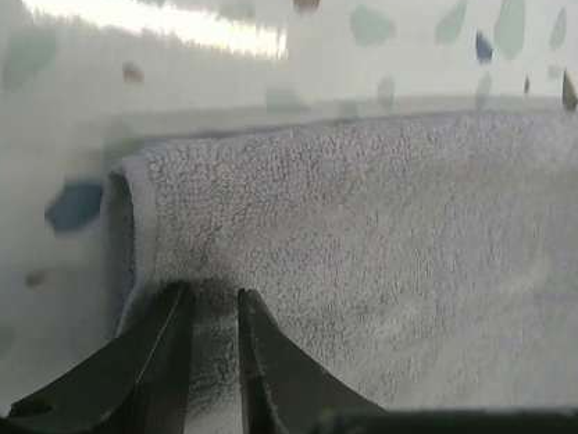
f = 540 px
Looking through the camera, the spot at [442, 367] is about 21.4 cm away.
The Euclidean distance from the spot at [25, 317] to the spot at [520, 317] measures 19.0 cm.
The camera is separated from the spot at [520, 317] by 23.1 cm.
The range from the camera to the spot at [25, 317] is 13.0 cm.
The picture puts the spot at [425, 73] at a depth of 17.5 cm.
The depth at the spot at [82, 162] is 12.6 cm.
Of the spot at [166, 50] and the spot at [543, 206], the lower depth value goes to the spot at [166, 50].
